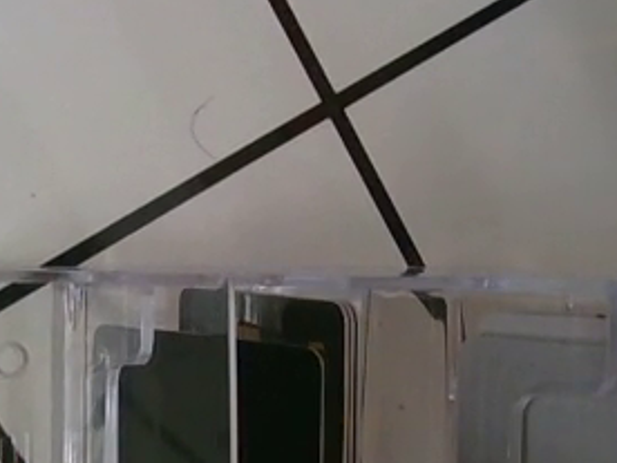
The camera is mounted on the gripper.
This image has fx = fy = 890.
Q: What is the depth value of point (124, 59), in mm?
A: Roughly 185 millimeters
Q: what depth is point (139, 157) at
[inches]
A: Roughly 7.3 inches
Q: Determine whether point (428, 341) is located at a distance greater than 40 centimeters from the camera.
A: No
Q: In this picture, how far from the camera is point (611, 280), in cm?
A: Roughly 22.7 centimeters
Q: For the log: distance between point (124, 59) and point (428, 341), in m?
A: Roughly 0.094 meters
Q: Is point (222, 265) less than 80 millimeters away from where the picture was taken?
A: No
